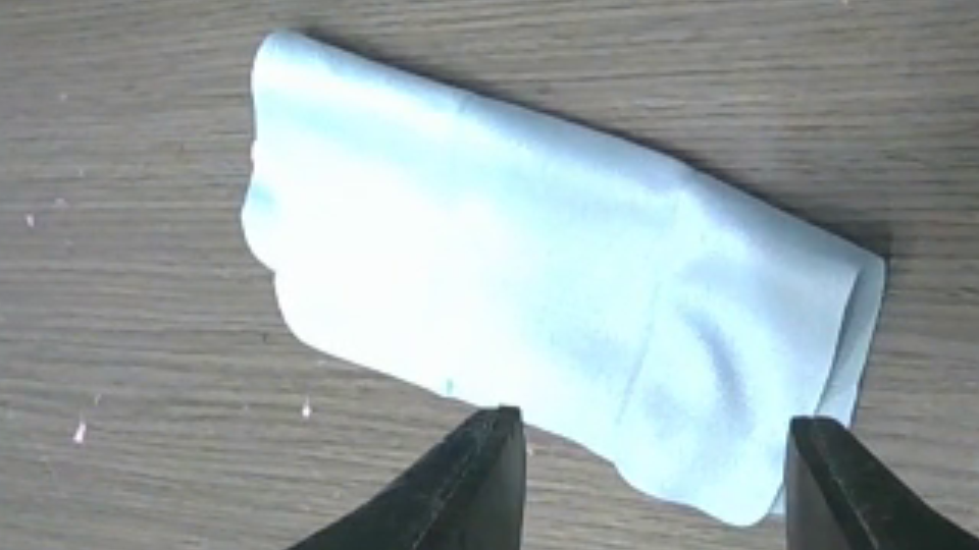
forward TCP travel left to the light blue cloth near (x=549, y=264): 83 millimeters
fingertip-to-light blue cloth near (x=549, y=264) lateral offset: left by 23 millimeters
